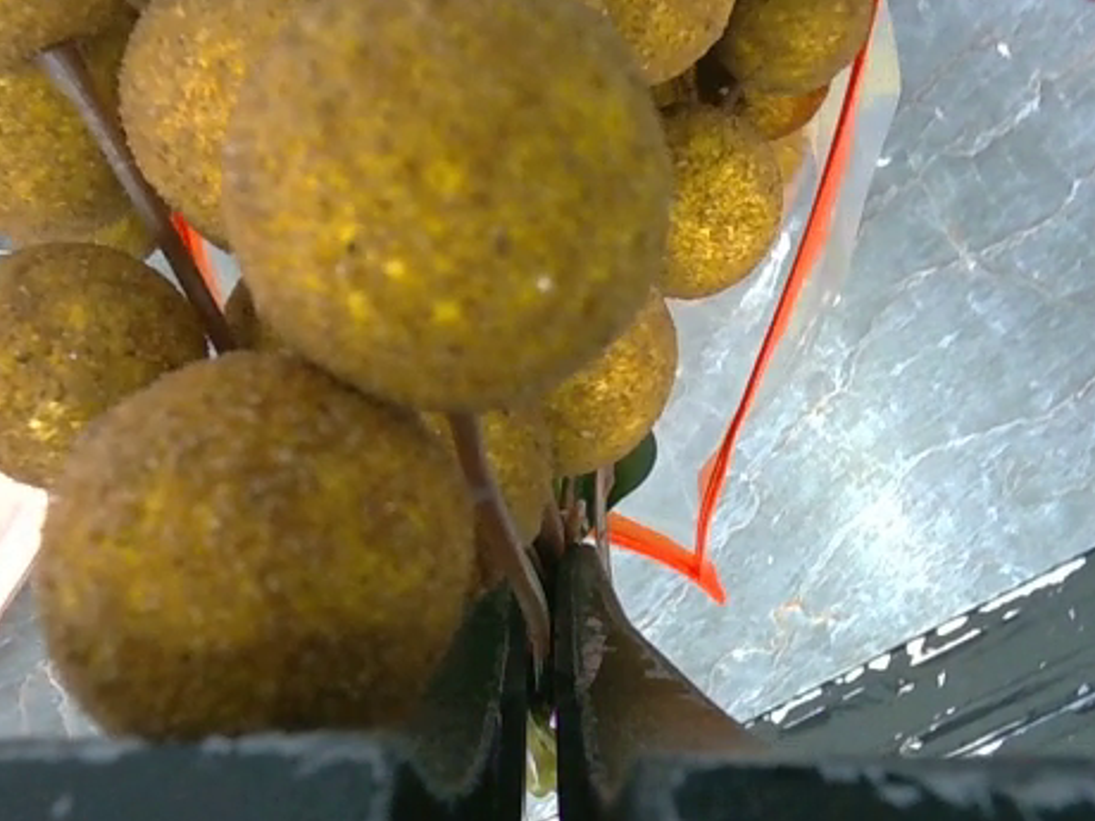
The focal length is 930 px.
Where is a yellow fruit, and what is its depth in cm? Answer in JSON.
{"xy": [446, 196], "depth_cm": 5.3}
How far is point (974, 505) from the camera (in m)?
0.39
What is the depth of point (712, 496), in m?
0.38
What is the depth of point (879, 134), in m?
0.35
